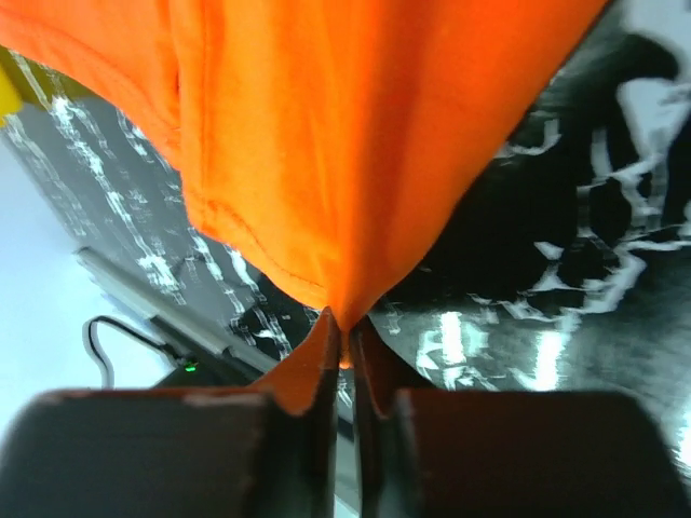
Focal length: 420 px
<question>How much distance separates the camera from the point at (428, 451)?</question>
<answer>3.7 centimeters</answer>
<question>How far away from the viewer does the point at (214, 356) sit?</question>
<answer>34.6 centimeters</answer>
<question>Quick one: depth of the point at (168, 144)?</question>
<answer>15.9 centimeters</answer>
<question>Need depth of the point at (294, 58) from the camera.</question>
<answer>10.2 centimeters</answer>
